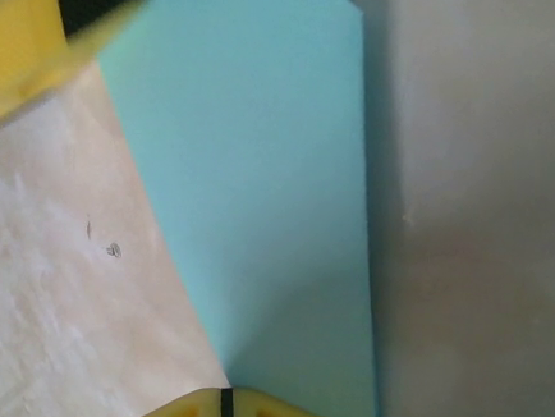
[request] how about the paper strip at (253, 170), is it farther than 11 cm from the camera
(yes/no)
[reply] No
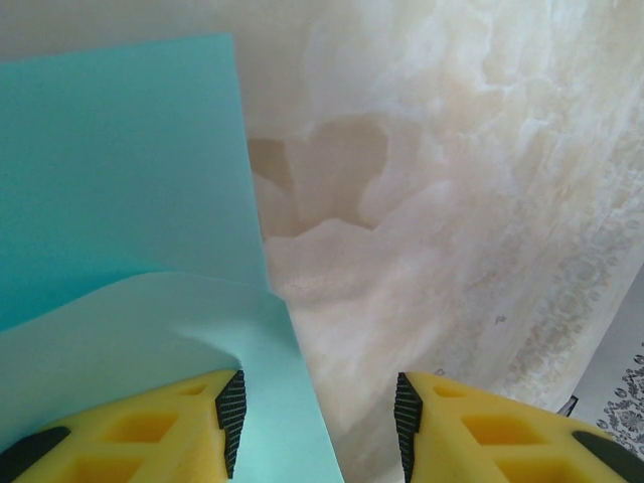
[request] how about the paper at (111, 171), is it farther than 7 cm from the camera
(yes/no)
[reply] No
